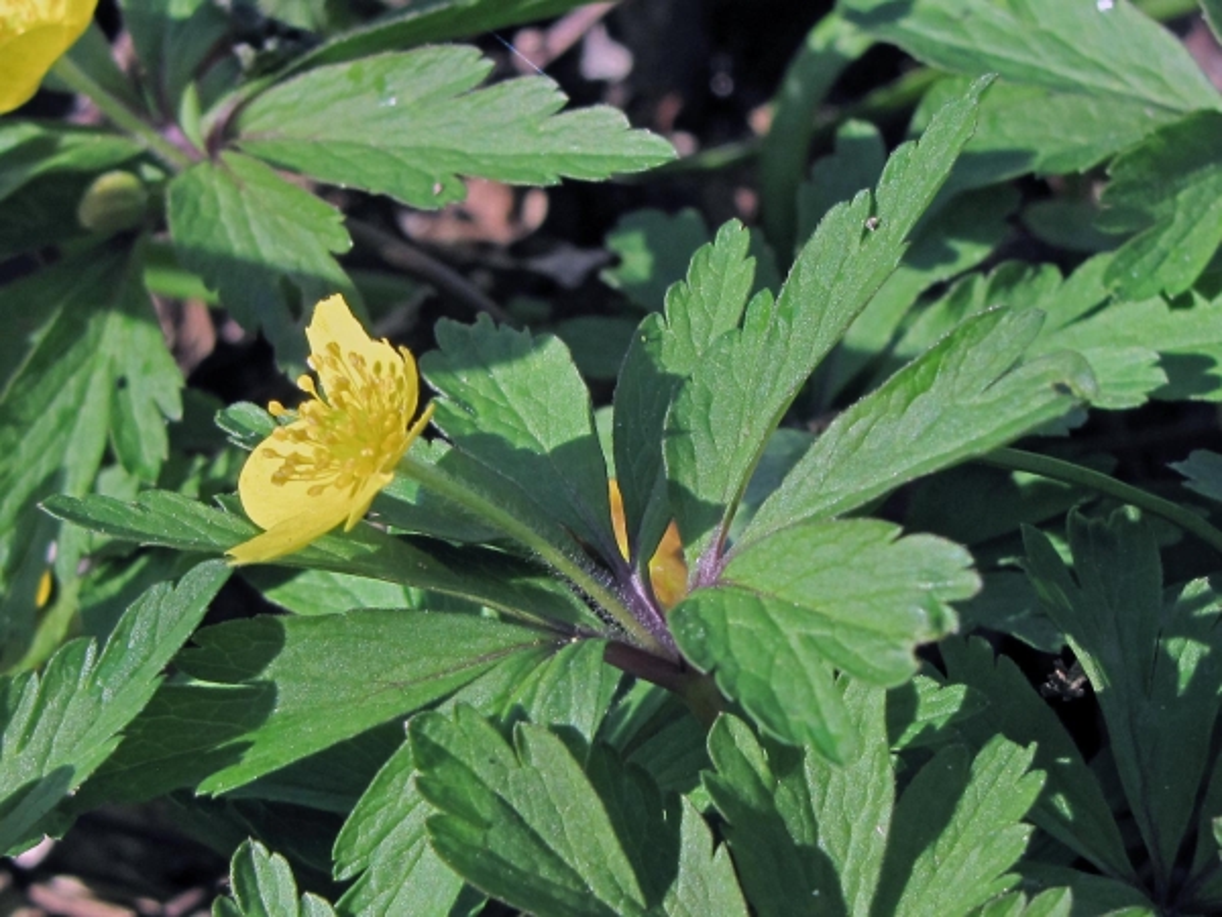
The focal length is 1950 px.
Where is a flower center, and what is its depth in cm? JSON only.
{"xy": [347, 422], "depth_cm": 12.5}
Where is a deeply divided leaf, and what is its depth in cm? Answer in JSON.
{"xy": [797, 331], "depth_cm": 12.3}
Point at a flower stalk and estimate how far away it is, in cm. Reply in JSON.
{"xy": [538, 549], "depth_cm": 12.4}
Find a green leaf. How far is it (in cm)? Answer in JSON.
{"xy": [332, 553], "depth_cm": 12.5}
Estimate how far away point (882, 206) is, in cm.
12.3
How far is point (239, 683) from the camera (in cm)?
12.6
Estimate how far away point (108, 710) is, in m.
0.13
